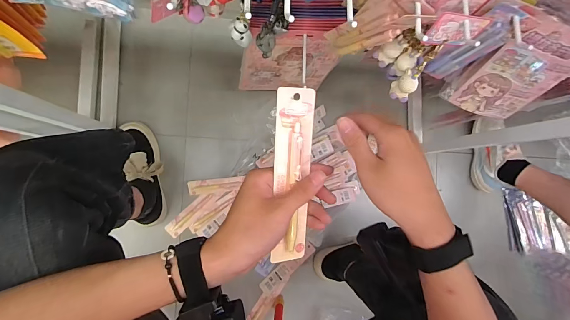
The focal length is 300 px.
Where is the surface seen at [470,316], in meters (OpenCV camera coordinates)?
(0.173, 0.147, 0.282)

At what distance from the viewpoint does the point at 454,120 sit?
88.2 cm

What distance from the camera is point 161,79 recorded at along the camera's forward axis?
87.9 centimetres

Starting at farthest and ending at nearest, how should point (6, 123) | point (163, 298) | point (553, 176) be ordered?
point (553, 176), point (6, 123), point (163, 298)

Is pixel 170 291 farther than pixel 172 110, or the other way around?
pixel 172 110

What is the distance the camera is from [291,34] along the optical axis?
52.8 centimetres

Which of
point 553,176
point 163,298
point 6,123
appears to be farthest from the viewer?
point 553,176

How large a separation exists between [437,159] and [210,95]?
75.3cm

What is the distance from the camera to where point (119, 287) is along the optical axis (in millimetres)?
269

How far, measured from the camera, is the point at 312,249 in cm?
90.2

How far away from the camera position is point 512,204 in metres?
1.050

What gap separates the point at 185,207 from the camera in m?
0.868

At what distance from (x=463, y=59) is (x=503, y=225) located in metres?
0.872

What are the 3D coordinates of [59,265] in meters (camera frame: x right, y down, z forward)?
(-0.231, 0.108, 0.309)

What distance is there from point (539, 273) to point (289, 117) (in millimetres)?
789

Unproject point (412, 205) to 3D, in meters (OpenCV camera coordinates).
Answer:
(0.121, 0.043, 0.286)

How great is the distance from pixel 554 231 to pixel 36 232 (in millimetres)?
1468

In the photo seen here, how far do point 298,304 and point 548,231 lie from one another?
921 millimetres

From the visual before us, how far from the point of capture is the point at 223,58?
89.2 cm

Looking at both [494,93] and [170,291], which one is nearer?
[170,291]

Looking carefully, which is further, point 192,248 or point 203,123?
point 203,123

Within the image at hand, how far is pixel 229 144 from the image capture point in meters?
0.923

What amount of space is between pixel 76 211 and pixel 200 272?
16.0cm
